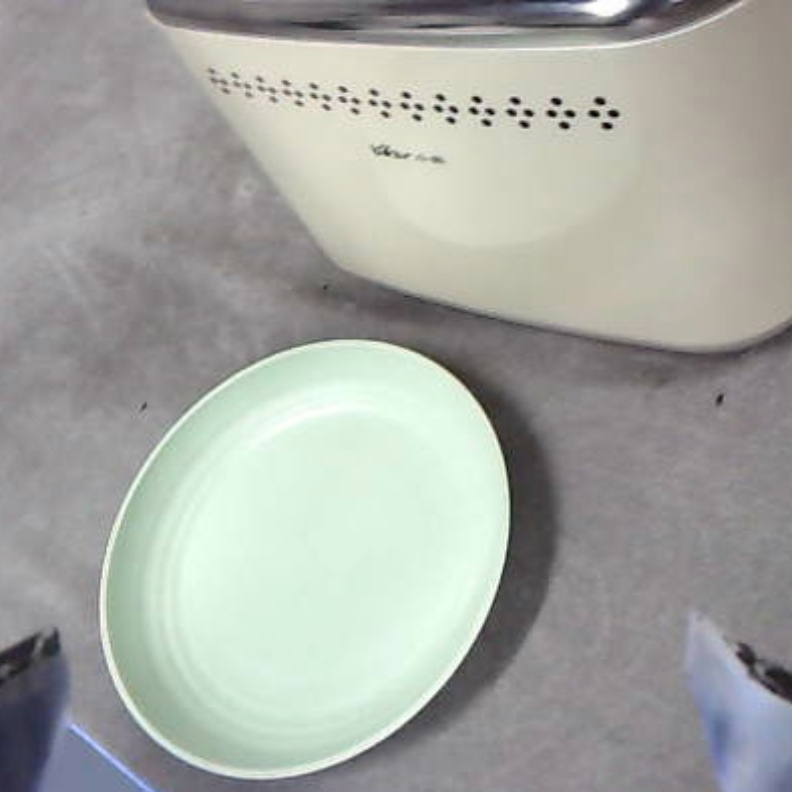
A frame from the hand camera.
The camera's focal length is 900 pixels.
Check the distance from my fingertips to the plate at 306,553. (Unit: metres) 0.272
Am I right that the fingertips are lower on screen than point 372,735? no
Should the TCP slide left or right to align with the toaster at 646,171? right
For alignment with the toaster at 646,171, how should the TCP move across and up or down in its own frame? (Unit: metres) right by 0.078, up by 0.060
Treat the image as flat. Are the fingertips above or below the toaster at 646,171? below
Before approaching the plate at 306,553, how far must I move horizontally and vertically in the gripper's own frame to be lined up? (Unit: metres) left by 0.036, down by 0.105
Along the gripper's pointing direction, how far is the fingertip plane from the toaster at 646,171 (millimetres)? 173
